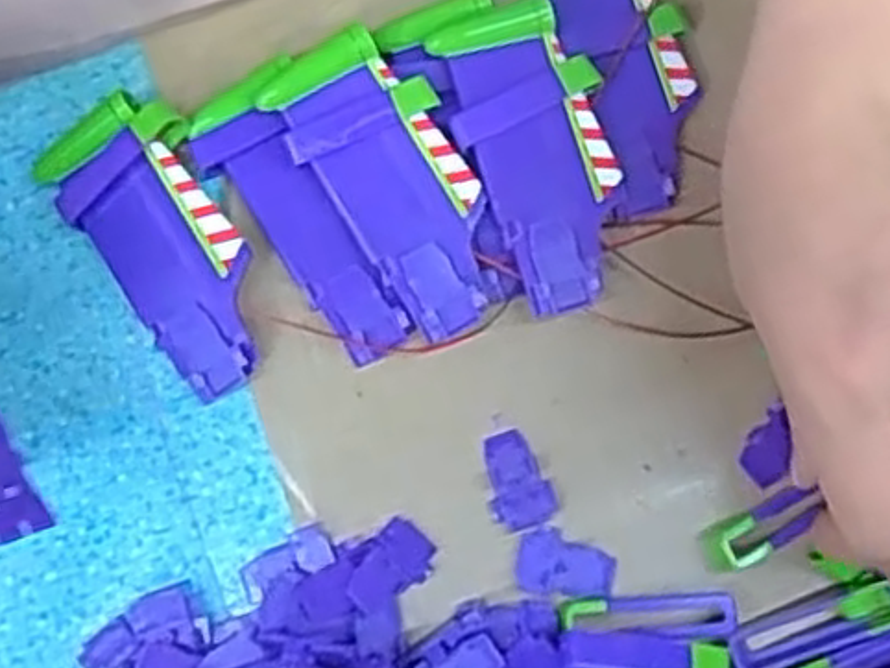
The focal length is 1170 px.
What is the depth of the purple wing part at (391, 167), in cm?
33.8
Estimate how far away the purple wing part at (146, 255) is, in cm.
34.0
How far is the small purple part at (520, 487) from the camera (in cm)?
32.7
